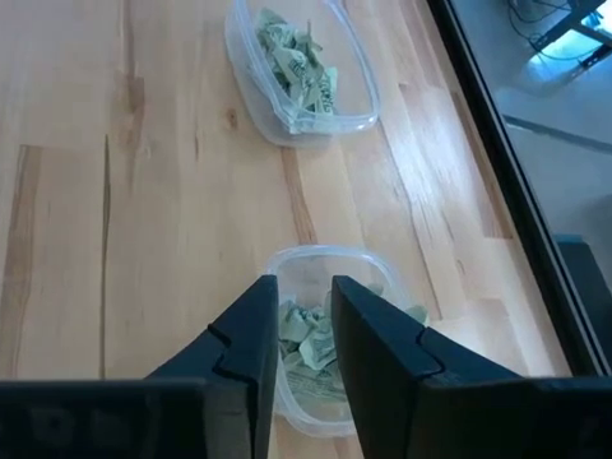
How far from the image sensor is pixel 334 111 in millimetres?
340

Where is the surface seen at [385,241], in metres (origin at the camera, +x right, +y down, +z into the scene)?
(0.059, 0.009, 0.316)

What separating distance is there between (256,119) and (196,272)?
0.127m

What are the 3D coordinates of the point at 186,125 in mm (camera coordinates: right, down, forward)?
(-80, -69, 271)

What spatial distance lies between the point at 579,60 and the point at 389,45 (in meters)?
3.612

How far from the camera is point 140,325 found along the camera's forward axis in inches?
8.15

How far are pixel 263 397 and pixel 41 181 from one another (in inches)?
7.89

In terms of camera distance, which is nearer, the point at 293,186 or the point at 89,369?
the point at 89,369

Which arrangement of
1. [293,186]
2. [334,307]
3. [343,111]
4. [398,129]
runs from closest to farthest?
[334,307], [293,186], [343,111], [398,129]

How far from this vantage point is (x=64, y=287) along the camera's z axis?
19.6cm

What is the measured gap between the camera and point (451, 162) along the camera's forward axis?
1.310 ft

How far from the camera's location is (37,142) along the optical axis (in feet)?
0.714

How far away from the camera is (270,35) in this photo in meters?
0.329

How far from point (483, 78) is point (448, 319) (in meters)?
0.290

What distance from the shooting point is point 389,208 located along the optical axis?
33.3 centimetres

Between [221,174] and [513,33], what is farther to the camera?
[513,33]

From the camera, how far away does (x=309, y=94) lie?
0.305m
